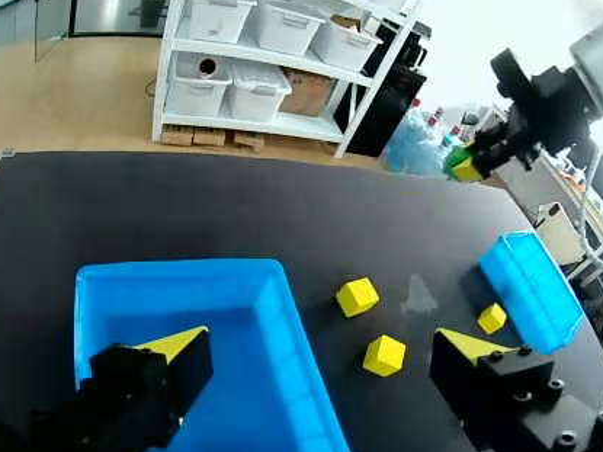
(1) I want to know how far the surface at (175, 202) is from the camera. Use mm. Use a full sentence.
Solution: Looking through the camera, the surface at (175, 202) is about 345 mm away.
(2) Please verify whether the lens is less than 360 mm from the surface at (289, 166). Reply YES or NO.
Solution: NO
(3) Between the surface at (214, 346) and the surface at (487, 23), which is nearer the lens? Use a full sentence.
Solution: In this photo, of the surface at (487, 23) and the surface at (214, 346), the one closer to the camera is the surface at (214, 346).
